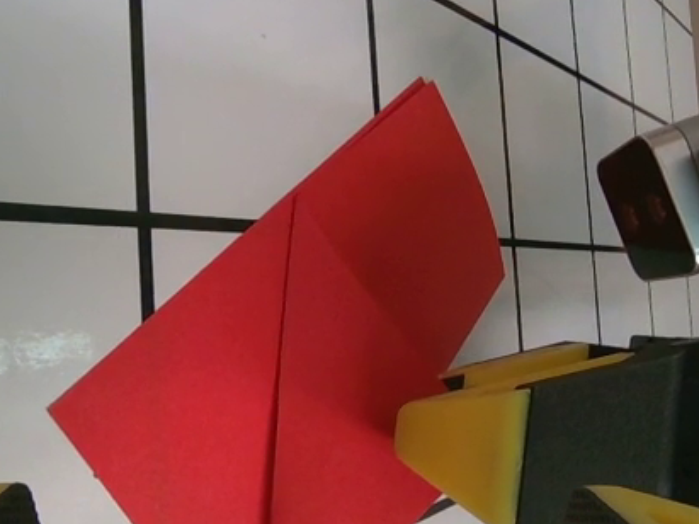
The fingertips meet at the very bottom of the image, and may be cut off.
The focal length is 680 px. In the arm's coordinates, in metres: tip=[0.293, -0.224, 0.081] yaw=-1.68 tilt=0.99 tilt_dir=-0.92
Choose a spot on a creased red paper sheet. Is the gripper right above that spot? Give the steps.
Creased red paper sheet: at (235, 421)
Going straight down, the gripper lands at: (47, 467)
Error right in the image ~ 0.052 m
Error up in the image ~ 0.008 m
Image right, in the arm's axes = (cos(yaw), sin(yaw)) = (cos(-1.68), sin(-1.68)) = (-0.109, -0.994)
Image up, in the arm's axes = (-sin(yaw), cos(yaw)) = (0.994, -0.109)
Move = error right * image right + error up * image up = 0.052 * (-0.109, -0.994) + 0.008 * (0.994, -0.109) = (0.002, -0.053) m
New position = tip + move = (0.293, -0.224) + (0.002, -0.053) = (0.295, -0.277) m
Distance to move = sqrt(0.002**2 + (-0.053)**2) = 0.053 m
Lined up (within 0.02 m)? 0.053 >= 0.02, so no
